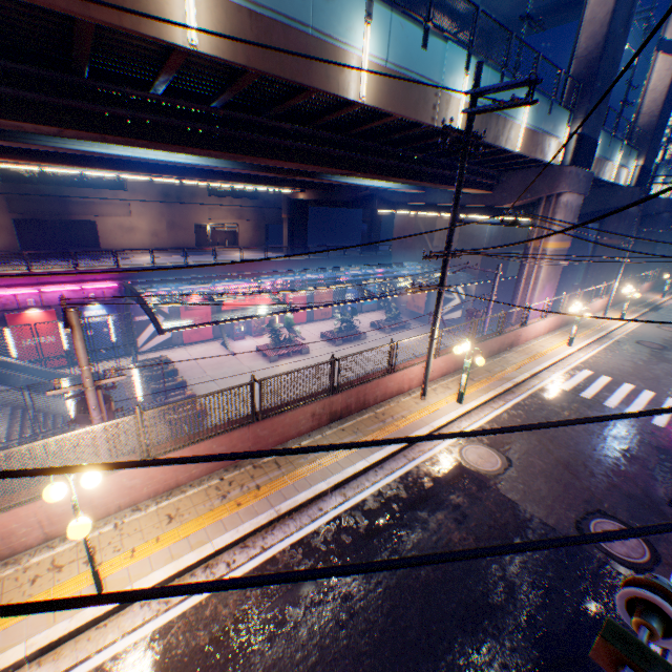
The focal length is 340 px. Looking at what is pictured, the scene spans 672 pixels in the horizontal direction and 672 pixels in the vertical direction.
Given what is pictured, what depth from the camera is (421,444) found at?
1009cm

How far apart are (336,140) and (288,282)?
2059cm

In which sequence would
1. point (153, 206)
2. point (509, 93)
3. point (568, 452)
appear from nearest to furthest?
point (568, 452) → point (509, 93) → point (153, 206)

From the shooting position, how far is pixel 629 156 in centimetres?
2605

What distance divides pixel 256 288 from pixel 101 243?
99.7 ft

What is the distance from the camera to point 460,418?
11.5 meters

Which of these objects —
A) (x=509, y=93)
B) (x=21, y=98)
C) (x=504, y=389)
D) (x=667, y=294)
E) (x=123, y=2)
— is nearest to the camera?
(x=123, y=2)

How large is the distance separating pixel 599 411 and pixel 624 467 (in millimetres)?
3384

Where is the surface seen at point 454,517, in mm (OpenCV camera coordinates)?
(2726, 4180, 7754)

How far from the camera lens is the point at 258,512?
7.31m

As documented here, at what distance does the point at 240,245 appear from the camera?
51.6 metres

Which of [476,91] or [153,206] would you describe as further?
[153,206]

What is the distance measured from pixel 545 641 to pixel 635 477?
6.24 m

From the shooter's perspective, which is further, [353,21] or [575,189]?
[575,189]

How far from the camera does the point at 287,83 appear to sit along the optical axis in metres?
9.61

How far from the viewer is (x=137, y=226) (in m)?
42.6

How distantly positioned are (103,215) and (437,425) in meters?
46.4

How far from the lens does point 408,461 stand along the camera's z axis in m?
9.40

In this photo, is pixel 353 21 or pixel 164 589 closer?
pixel 164 589

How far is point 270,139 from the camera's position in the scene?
11.9 metres

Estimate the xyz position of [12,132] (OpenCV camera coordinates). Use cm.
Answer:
(-1154, -724, 1197)

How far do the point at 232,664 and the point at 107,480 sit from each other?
4.02 meters

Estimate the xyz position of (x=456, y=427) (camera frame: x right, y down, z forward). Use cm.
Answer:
(394, 301, 1100)
